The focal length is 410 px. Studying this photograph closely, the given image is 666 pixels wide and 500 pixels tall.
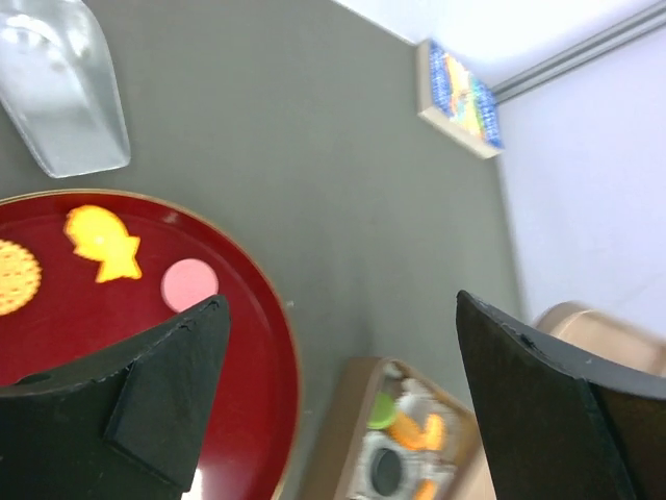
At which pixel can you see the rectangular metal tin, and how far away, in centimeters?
[336,427], 38.8 centimeters

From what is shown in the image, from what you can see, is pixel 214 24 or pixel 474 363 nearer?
pixel 474 363

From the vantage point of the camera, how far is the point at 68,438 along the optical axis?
0.064 m

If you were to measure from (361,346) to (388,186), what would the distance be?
0.708 ft

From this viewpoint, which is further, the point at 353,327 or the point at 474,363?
the point at 353,327

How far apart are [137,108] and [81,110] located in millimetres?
47

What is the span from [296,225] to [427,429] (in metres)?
0.285

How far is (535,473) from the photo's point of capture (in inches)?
3.34

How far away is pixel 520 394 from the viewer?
0.299 ft

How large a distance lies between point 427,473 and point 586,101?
66.6cm

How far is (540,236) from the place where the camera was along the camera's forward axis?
76.1cm

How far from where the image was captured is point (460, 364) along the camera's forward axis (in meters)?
0.579

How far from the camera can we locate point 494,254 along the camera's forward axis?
0.703m

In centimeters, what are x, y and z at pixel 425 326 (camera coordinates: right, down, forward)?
(11.6, 10.1, 54.3)

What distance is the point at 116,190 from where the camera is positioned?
320 millimetres

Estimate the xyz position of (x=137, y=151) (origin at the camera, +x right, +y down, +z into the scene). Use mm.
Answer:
(-167, -83, 337)

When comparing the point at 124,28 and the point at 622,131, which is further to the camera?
the point at 622,131

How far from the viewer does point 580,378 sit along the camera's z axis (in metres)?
0.071
